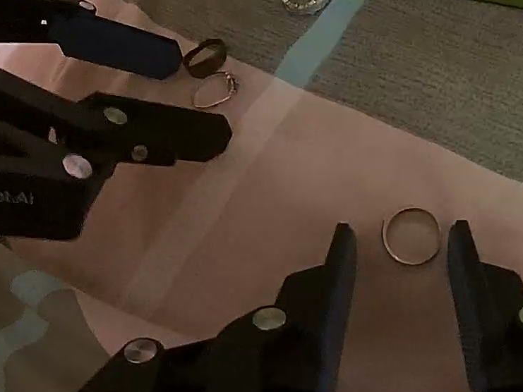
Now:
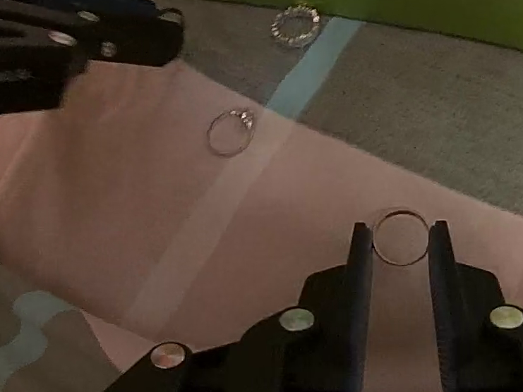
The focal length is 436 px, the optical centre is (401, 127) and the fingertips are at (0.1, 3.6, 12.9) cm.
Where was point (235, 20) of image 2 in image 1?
out of view
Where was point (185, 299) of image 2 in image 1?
[182, 276]
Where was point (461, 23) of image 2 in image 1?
out of view
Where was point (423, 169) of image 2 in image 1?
[436, 136]
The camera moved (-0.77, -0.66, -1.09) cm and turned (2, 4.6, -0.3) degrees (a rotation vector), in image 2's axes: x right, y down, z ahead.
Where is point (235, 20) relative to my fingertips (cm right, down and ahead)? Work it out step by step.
Match in image 1: out of view, so can't triangulate
Depth by eye: about 19.1 cm
Right of the camera: about -7.9 cm
Down from the camera: about -5.1 cm
Offset = (right, down, depth) - fingertips = (-7.9, -5.1, 19.1) - (0.1, 3.6, 12.9) = (-8.0, -8.7, 6.2) cm
Would the fingertips close on that exact spot? no
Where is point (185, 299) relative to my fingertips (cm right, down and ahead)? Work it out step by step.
Match in image 1: (182, 276)
Lens distortion: noticeable, but triangulation still works here
Without the rotation = (182, 276) rotated by (-2, -4.6, 0.3) degrees = (132, 299)
Parallax in x = 132 - 185 = -53 px
Pixels from centre = 132 - 401 = -269 px
Depth = (focal length * move right - pixels from centre * move ahead) / parallax = (436 * (-0.77) - (-269) * (-1.09)) / (-53) = (-335.72 - 293.21) / (-53) = -628.93 / (-53) = 11.9 cm
Right of the camera: about -6.9 cm
Down from the camera: about 5.5 cm
Offset = (right, down, depth) - fingertips = (-6.9, 5.5, 11.9) - (0.1, 3.6, 12.9) = (-7.0, 1.9, -1.0) cm
Would the fingertips close on that exact spot? no
